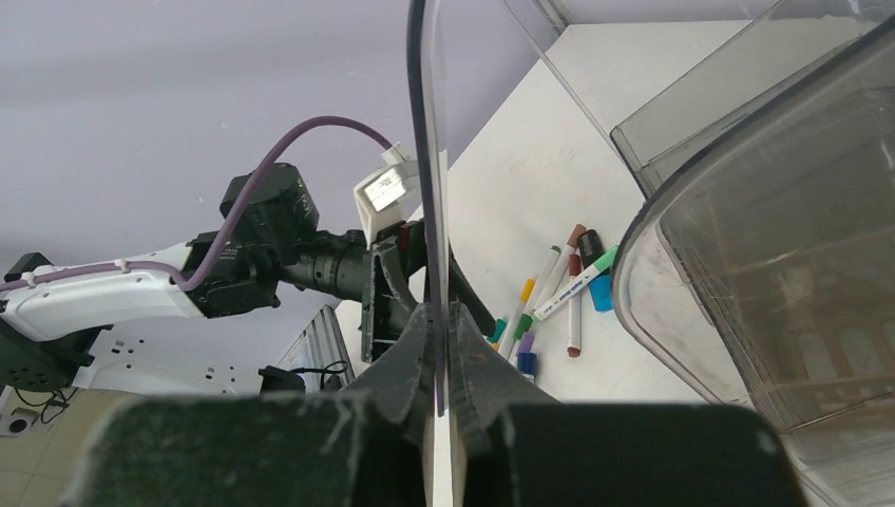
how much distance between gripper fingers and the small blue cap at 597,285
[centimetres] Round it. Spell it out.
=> Thirty-six centimetres.
